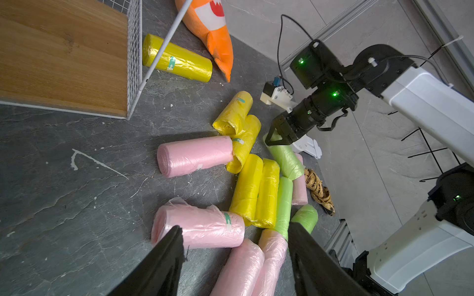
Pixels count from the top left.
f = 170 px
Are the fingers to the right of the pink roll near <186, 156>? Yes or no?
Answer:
Yes
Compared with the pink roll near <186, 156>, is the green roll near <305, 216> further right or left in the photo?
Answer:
right
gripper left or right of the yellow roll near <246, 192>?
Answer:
left
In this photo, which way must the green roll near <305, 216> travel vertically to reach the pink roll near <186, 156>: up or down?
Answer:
up
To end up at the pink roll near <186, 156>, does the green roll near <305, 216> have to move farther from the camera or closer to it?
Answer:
closer
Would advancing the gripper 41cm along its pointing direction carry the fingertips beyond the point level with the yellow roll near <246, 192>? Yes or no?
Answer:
Yes
